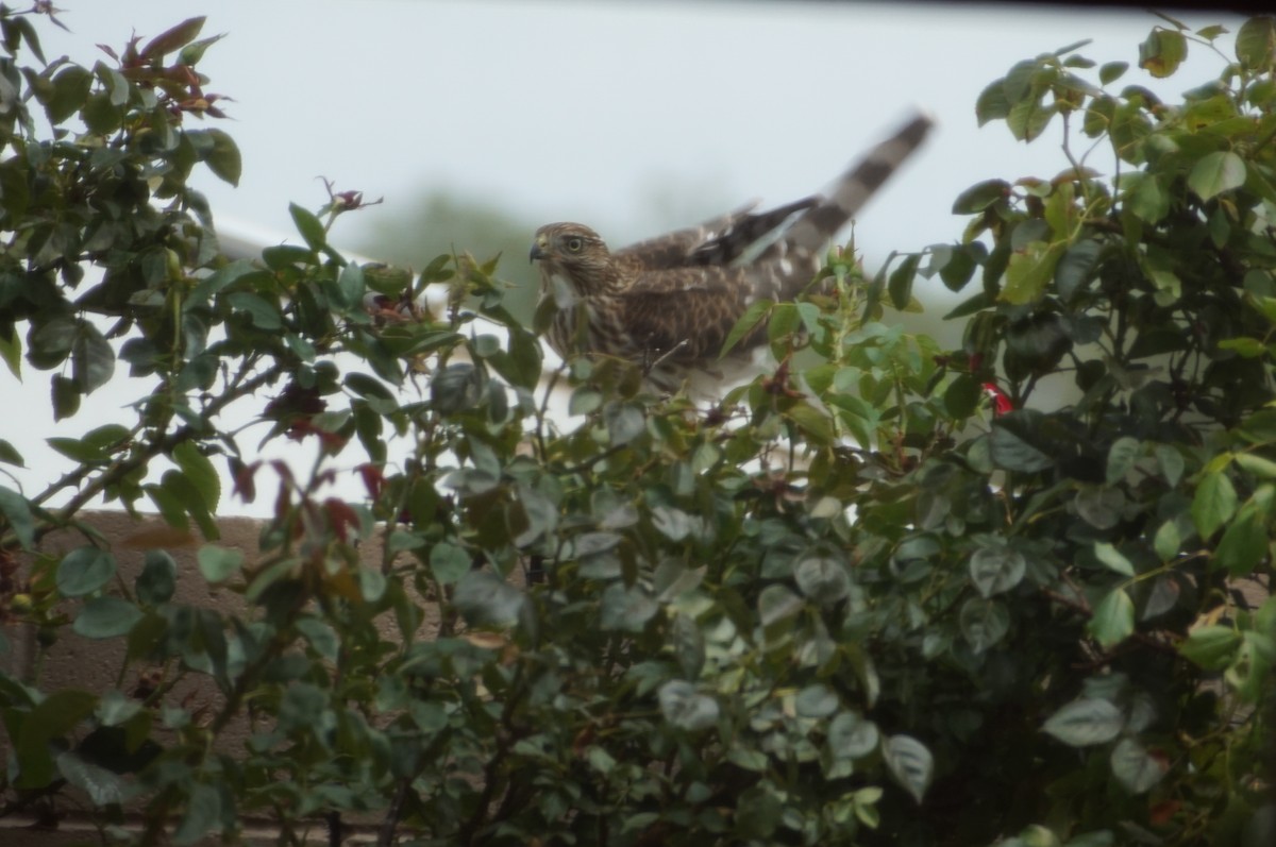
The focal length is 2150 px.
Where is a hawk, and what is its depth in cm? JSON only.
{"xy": [695, 275], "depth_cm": 152.1}
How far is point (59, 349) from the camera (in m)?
0.945
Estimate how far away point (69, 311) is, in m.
0.956
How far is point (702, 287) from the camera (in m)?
1.501
